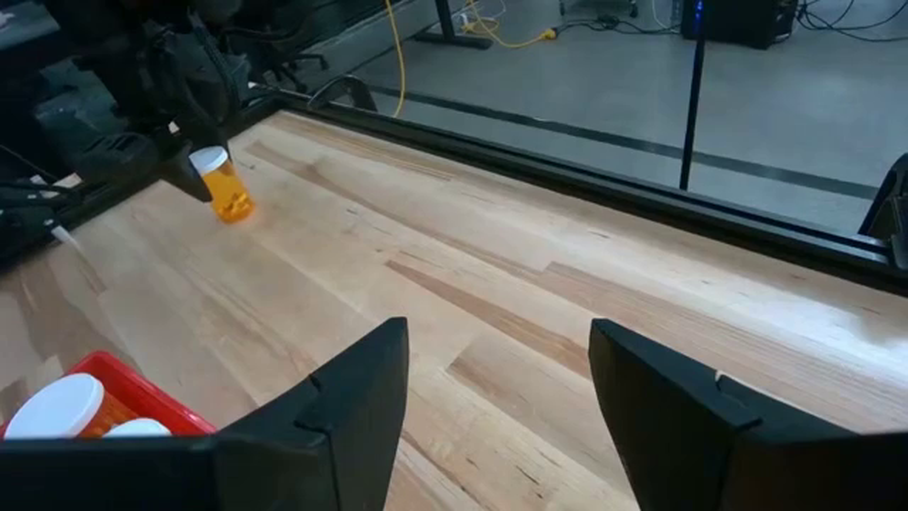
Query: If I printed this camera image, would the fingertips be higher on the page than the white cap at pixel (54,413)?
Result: yes
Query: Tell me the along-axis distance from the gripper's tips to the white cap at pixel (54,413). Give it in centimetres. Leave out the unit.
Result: 9.8
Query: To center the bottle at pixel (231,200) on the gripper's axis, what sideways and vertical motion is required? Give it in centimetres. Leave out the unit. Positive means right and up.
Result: [-24.5, -5.5]
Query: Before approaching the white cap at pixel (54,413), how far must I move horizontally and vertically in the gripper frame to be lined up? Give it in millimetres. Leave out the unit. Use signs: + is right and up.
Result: [-224, -105]
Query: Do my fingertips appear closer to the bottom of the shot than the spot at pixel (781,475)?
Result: no
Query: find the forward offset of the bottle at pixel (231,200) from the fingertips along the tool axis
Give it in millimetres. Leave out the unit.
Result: 357
